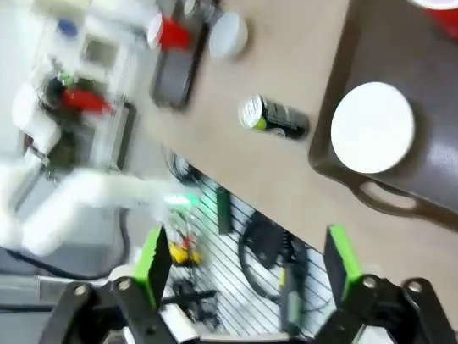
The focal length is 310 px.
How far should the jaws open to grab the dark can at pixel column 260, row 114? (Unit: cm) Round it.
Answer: Approx. 5cm.
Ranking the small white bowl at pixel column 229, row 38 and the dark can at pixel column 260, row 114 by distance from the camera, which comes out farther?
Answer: The small white bowl.
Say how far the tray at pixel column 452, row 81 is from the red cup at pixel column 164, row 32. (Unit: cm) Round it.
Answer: Approx. 79cm.
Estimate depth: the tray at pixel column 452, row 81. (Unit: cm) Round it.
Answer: Approx. 32cm.
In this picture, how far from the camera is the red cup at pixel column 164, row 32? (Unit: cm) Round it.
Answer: Approx. 88cm.
